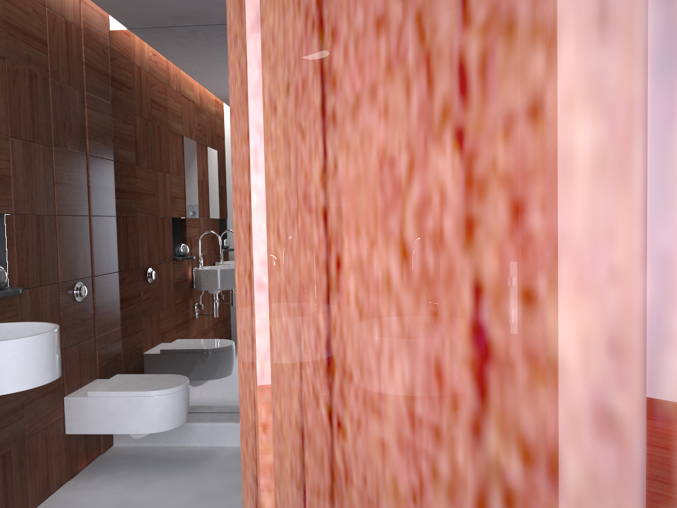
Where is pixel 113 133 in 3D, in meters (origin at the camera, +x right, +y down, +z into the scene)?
(-1.28, -0.69, 3.33)

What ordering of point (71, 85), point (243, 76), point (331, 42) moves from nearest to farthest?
point (331, 42)
point (243, 76)
point (71, 85)

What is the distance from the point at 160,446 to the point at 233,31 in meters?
3.09

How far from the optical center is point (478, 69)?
198 millimetres

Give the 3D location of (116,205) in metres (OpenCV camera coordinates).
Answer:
(-1.27, -0.28, 3.35)

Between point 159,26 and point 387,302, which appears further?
point 159,26

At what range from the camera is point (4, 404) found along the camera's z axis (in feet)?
7.68

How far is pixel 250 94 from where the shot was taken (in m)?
0.50

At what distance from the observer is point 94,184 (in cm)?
310

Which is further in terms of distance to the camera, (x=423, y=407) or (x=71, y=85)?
(x=71, y=85)

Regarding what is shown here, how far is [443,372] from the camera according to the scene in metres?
0.23

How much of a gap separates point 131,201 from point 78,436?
1.29 m

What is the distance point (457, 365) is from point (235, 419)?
10.6 ft

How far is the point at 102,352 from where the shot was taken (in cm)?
315

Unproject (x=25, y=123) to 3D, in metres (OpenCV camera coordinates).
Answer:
(-1.34, -0.56, 2.52)

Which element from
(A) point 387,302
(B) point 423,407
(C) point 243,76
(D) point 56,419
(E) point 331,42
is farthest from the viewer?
(D) point 56,419

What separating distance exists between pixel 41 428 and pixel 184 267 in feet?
3.64

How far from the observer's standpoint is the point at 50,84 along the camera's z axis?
271cm

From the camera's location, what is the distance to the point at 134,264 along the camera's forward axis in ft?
11.0

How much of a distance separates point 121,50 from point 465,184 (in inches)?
139

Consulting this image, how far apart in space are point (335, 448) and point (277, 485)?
16 centimetres

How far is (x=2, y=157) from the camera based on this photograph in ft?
7.76

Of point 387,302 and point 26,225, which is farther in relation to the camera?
point 26,225
